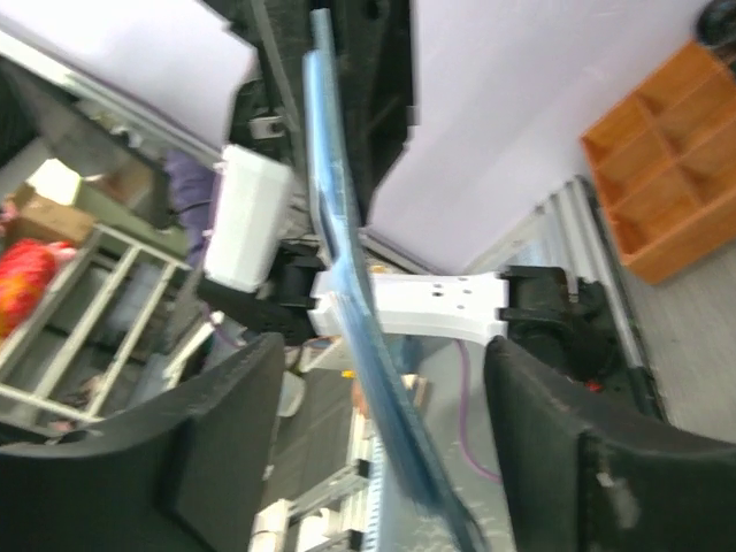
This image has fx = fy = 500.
(1) The spot at pixel (602, 511) or the spot at pixel (216, 237), which one's closer?
Solution: the spot at pixel (602, 511)
(2) Measure how far the spot at pixel (602, 511) and the spot at pixel (40, 32) are from each other.
Solution: roughly 83.1 cm
(3) Which is the more distant of the spot at pixel (43, 261) and the spot at pixel (449, 381)?
Solution: the spot at pixel (43, 261)
(4) What's the distance from my viewpoint to the spot at pixel (40, 32)?
Solution: roughly 66.5 cm
(5) What is the direct line distance between the spot at pixel (216, 237) and the spot at pixel (530, 189)?
Solution: roughly 50.9 cm
